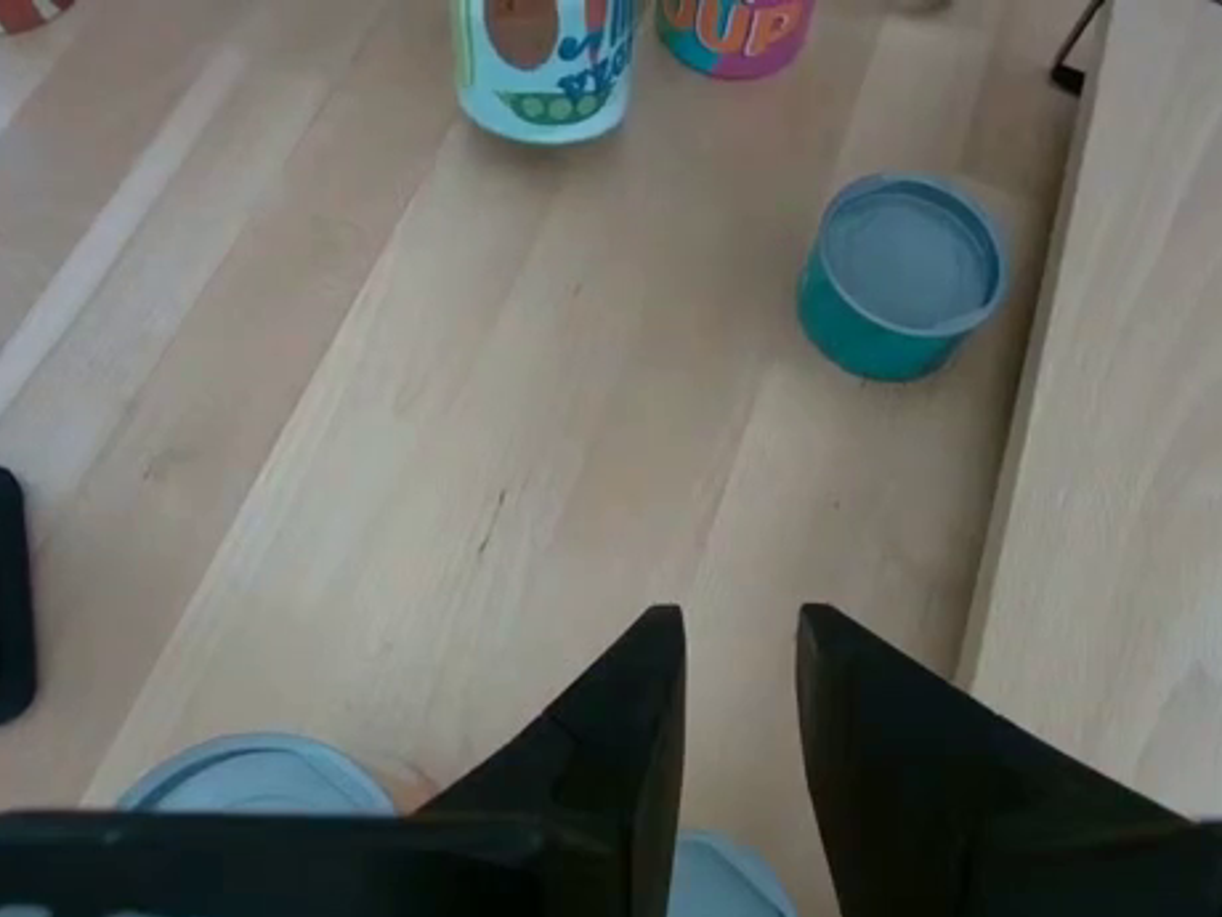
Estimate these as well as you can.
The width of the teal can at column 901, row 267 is 0.07 m.
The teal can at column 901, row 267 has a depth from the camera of 0.29 m.
